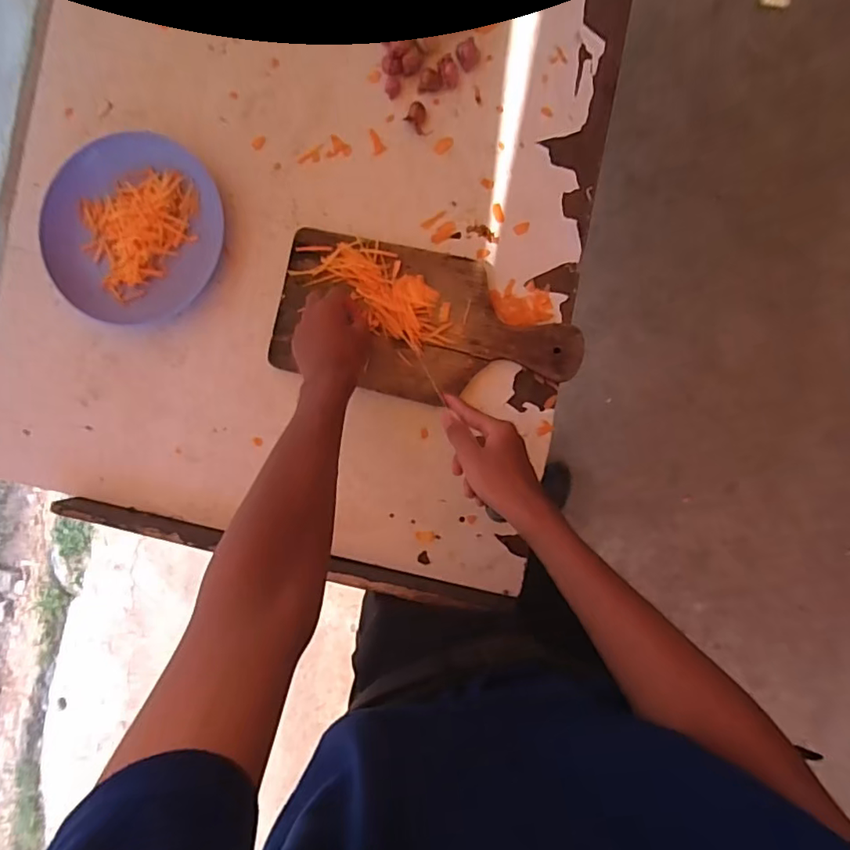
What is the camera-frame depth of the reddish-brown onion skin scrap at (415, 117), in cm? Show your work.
Edges: (417, 100), (417, 134)
Physical size across the line of sight: about 3.9 cm
Apparent size = 134 - 100 = 34 px
Focal length: about 550 px
Distance from the camera = focal length * physical size / apparent size = 550 * 3.9 / 34 = 63.1 cm
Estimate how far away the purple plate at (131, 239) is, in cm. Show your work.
Edges: (131, 131), (131, 325)
Physical size across the line of sight: about 23.2 cm
Apparent size = 325 - 131 = 194 px
Distance from the camera = focal length * physical size / apparent size = 550 * 23.2 / 194 = 65.8 cm
